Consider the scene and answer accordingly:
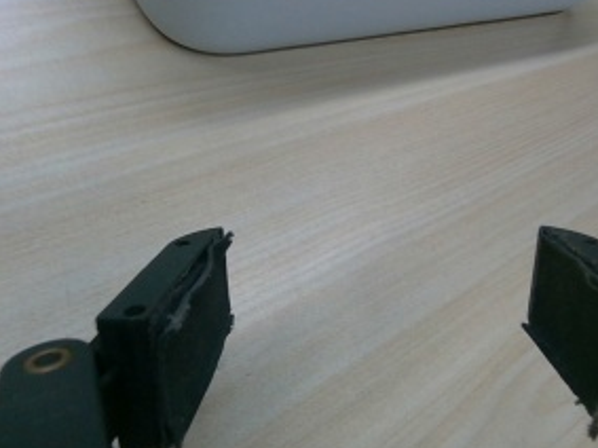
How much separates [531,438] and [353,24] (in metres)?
0.179

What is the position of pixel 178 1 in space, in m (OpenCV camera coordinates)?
(-0.043, -0.080, 0.168)

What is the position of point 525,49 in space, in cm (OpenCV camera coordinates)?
(14.6, -11.3, 28.1)

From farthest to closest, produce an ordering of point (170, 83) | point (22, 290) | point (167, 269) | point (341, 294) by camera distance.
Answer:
point (170, 83)
point (341, 294)
point (22, 290)
point (167, 269)

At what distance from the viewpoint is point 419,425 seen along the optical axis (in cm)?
13.2

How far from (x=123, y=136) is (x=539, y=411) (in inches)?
6.57

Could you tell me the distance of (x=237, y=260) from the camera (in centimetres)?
14.6

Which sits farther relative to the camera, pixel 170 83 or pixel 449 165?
pixel 449 165

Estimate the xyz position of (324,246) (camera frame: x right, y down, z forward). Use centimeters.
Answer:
(0.9, 0.8, 15.7)

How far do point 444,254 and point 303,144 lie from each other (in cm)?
6.9

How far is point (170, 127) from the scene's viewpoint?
16.6 centimetres

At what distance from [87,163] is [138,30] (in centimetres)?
7.0

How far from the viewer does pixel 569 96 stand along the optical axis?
0.268m

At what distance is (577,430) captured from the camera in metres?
0.146

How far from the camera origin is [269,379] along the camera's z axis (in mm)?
128

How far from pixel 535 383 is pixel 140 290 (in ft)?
0.457

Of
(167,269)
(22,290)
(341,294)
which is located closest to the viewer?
(167,269)

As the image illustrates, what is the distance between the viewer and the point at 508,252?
0.181 m

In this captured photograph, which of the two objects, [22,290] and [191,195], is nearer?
[22,290]

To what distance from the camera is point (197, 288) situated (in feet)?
0.269

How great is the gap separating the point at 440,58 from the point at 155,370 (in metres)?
0.232

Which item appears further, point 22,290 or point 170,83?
point 170,83

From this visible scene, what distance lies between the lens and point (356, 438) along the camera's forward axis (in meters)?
0.126
